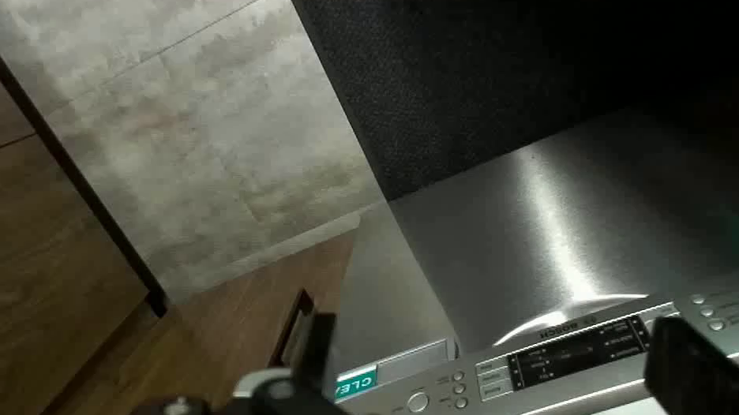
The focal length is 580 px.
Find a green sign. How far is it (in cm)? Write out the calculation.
Position in the image: (355, 382)
Opposite edges: (336, 388), (376, 375)
Apparent size = √((376 − 336)² + (388 − 375)²) = 42 px
Actual size ≈ 4.8 cm
Depth = focal length × actual size ÷ apparent size = 580 × 4.8 ÷ 42 = 66.3 cm
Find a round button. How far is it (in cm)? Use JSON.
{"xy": [418, 400], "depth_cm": 54.4}
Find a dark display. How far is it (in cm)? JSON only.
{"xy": [615, 341], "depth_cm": 49.5}
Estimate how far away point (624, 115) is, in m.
1.026
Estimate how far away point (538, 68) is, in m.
1.104
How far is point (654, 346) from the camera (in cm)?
15.8
